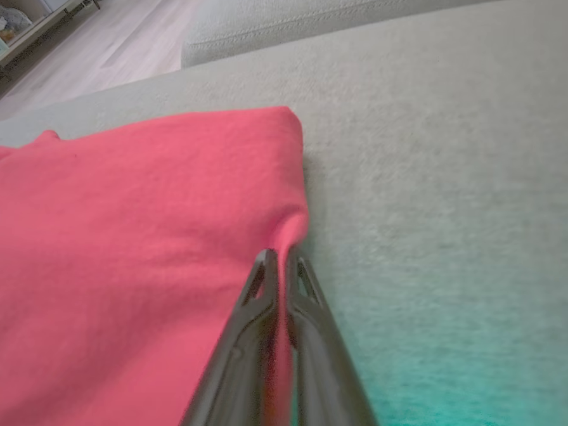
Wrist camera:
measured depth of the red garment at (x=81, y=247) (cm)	10.6
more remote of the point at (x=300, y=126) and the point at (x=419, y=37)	point at (x=419, y=37)
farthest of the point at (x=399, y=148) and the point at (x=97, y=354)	point at (x=399, y=148)
